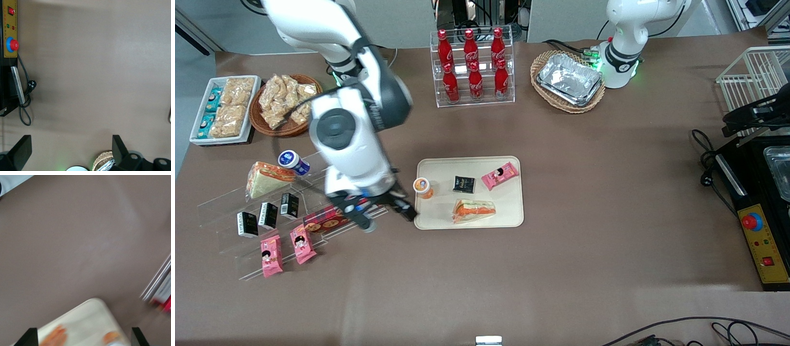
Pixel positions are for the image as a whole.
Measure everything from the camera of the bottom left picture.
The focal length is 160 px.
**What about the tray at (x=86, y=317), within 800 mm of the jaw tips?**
yes

